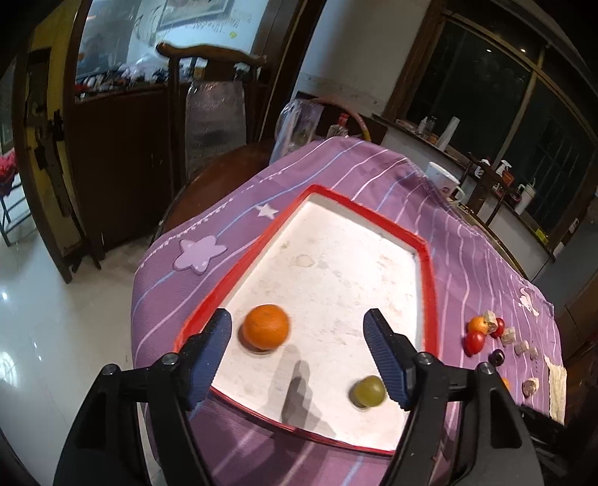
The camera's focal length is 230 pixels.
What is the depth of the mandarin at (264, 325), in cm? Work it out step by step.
Real span ~ 3.3 cm
Edge pixels: (250, 311), (282, 343)
Span in the image = sqrt((282 - 250)**2 + (343 - 311)**2) = 45 px
Depth = focal length * real span / span in the image = 230 * 3.3 / 45 = 16.9 cm
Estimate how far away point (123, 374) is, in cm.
6.1
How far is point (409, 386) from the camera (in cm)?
6.3
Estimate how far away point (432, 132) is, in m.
1.320
